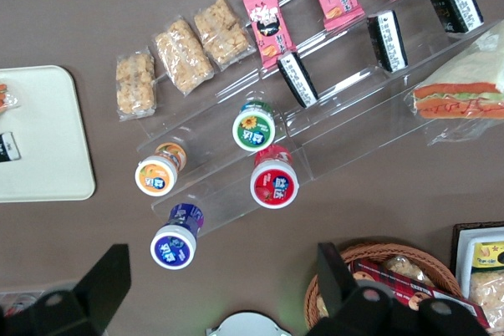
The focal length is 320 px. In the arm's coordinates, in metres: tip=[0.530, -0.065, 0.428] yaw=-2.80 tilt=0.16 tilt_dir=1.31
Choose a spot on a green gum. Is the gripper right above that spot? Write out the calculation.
Green gum: at (253, 129)
Going straight down, the gripper lands at: (259, 123)
Error right in the image ≈ -0.007 m
Error up in the image ≈ -0.009 m
Image right, in the arm's axes = (cos(yaw), sin(yaw)) = (cos(-2.80), sin(-2.80)) = (-0.942, -0.335)
Image up, in the arm's axes = (-sin(yaw), cos(yaw)) = (0.335, -0.942)
Move = error right · image right + error up · image up = -0.007 · (-0.942, -0.335) + (-0.009) · (0.335, -0.942) = (0.004, 0.011) m
Target = tip + move = (0.530, -0.065) + (0.004, 0.011) = (0.534, -0.054) m
Length of the move = √(0.004² + 0.011²) = 0.012 m
Lined up (within 0.02 m)? 0.012 < 0.02, so yes
